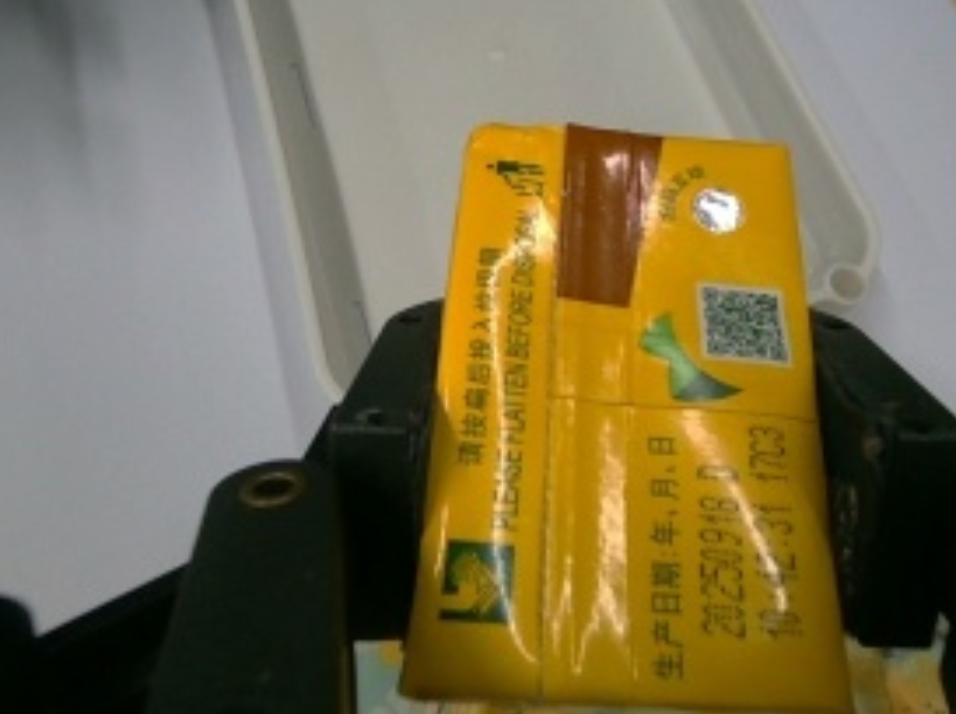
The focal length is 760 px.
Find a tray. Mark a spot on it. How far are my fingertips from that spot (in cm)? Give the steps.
Where the fingertips would meet: at (597, 359), depth ≈ 11.2 cm
Tray: at (453, 5), depth ≈ 34.2 cm
Ahead = object depth - fingertip depth = 34.2 - 11.2 = 23.0 cm
Right of the fingertips ≈ -4.6 cm
Down from the fingertips ≈ -14.3 cm
Distance = √(ahead² + right² + down²) = √(23.0² + (-4.6)² + (-14.3)²) = 27.5 cm
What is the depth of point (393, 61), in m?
0.328
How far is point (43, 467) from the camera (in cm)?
25.8
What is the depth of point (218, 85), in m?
0.321
